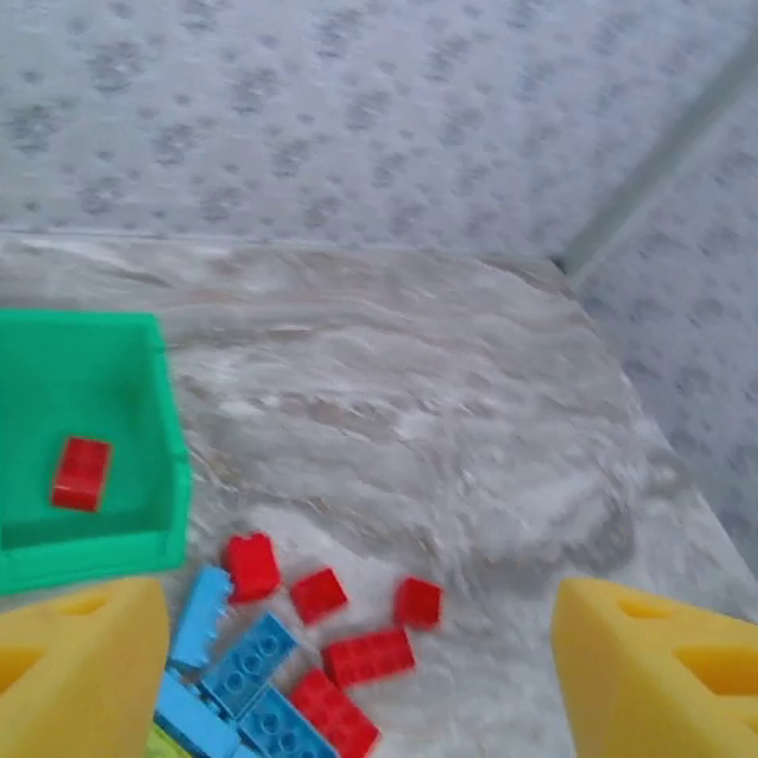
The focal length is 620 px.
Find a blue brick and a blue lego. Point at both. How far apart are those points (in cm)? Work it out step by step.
Blue brick: at (273, 727), depth ≈ 39.1 cm
Blue lego: at (267, 643), depth ≈ 41.9 cm
Gap in the image plane ≈ 4.2 cm
Depth gap = 41.9 − 39.1 = 2.8 cm
Distance = √(gap in the image plane² + depth gap²) = √(4.2² + 2.8²) = 5.0 cm
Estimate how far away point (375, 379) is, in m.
0.625
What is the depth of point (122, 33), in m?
0.468
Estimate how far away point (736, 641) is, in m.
0.069
